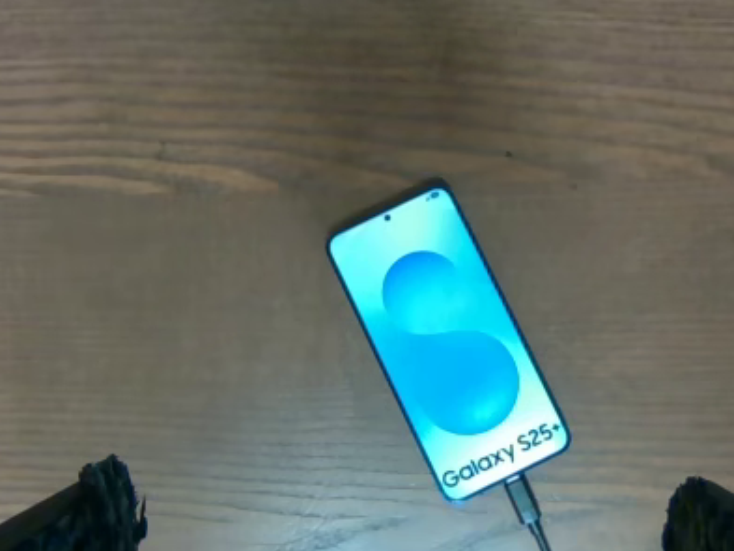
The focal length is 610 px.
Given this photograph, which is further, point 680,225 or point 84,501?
point 680,225

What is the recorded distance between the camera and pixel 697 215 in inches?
13.03

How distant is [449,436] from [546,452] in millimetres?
52

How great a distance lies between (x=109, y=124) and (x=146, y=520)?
219 millimetres

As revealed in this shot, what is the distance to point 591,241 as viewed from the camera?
1.089ft

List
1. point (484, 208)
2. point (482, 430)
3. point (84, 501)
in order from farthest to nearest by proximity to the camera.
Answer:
point (484, 208) > point (482, 430) > point (84, 501)

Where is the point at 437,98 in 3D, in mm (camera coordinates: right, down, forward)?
(41, -100, 346)

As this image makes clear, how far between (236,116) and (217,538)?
0.23 meters

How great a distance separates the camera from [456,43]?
0.35 metres

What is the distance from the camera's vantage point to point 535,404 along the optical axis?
0.31 m

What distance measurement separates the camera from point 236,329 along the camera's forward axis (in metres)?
0.34

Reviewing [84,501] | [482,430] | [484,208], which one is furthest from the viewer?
[484,208]

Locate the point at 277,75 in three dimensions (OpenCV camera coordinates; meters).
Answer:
(-0.050, -0.113, 0.352)

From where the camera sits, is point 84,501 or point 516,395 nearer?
point 84,501

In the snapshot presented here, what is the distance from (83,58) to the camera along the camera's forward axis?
14.13 inches

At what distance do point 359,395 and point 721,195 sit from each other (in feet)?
0.76

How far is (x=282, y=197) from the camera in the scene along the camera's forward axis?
343 millimetres

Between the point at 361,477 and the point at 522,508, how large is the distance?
0.09m

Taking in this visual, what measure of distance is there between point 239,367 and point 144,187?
0.11 m

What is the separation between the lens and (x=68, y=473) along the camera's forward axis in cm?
33.0

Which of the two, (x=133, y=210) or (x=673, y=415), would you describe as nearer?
(x=673, y=415)

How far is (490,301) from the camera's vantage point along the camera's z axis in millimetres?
321

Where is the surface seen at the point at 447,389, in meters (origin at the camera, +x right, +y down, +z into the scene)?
(0.043, 0.060, 0.317)
